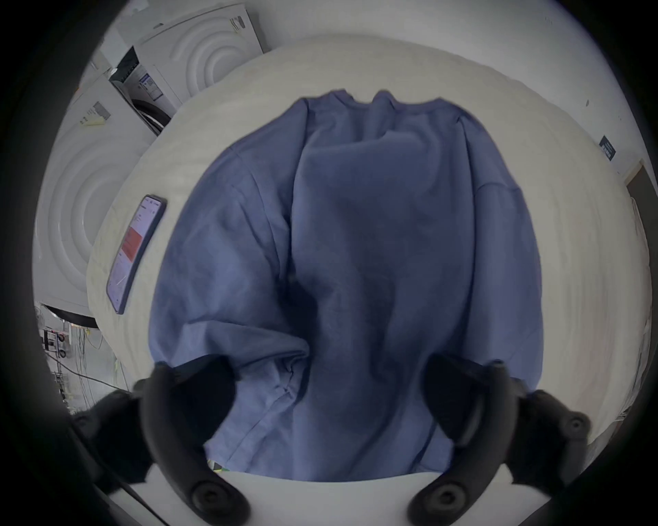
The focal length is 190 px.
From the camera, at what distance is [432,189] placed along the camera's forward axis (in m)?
0.122

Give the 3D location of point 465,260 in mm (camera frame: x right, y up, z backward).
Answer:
(88, 2, -106)

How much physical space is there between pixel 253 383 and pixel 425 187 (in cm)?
17.0

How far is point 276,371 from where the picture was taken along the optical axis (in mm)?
89

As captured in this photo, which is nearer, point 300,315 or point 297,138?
point 300,315

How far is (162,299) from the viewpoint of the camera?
124 mm

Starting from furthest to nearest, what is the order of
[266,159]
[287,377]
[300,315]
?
[266,159] > [300,315] > [287,377]

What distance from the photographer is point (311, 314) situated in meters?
0.107

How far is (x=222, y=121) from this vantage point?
21.0 centimetres

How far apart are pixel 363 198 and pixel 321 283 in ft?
0.205

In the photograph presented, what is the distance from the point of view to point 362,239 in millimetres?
115

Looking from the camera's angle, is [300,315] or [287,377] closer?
[287,377]

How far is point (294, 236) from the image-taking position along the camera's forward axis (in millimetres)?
113

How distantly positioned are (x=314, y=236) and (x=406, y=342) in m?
0.080

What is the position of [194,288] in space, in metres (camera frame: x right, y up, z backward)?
(-0.101, -0.019, -0.123)

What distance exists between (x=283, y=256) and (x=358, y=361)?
7.4 centimetres

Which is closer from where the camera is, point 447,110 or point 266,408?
point 266,408

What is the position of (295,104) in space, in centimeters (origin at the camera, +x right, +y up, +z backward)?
(-4.1, 19.0, -17.9)

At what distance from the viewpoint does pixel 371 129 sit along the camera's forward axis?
0.141 metres

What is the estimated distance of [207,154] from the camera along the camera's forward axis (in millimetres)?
188

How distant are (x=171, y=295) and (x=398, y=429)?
18.8cm

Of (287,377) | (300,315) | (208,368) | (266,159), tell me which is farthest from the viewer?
(266,159)

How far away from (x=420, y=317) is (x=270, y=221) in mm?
110
